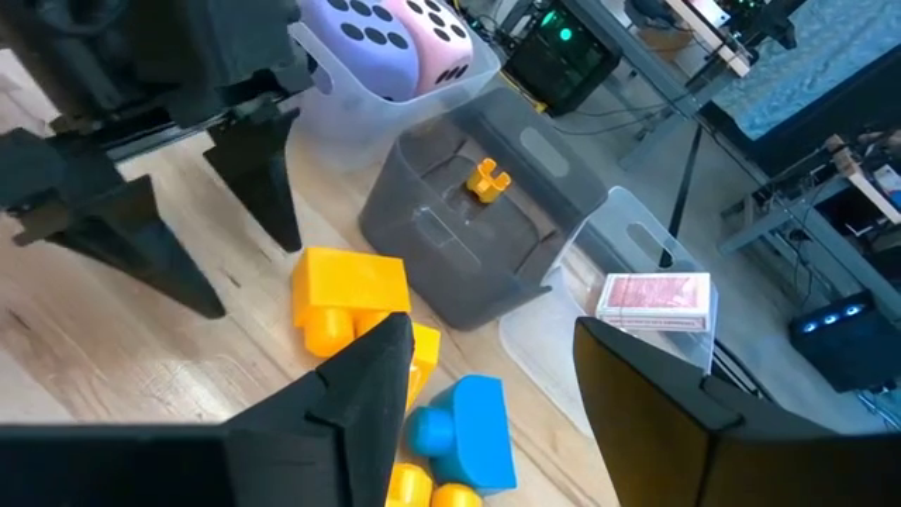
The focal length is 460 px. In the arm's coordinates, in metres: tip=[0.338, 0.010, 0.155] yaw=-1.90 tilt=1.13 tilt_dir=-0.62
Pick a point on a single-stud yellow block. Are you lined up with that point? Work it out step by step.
Single-stud yellow block: at (486, 183)
Where the gripper would land, going straight down: (292, 485)
Gap right in the picture ≈ 0.115 m
Gap up in the picture ≈ 0.264 m
Picture right, in the arm's axes = (cos(yaw), sin(yaw)) = (cos(-1.90), sin(-1.90)) = (-0.323, -0.946)
Picture up, in the arm's axes = (-sin(yaw), cos(yaw)) = (0.946, -0.323)
Move = gap right × picture right + gap up × picture up = 0.115 × (-0.323, -0.946) + 0.264 × (0.946, -0.323) = (0.213, -0.194) m
Target = tip + move = (0.338, 0.010) + (0.213, -0.194) = (0.551, -0.184) m
Length of the move = √(0.213² + (-0.194)²) = 0.288 m
Lined up (within 0.02 m)? 0.288 ≥ 0.02, so no
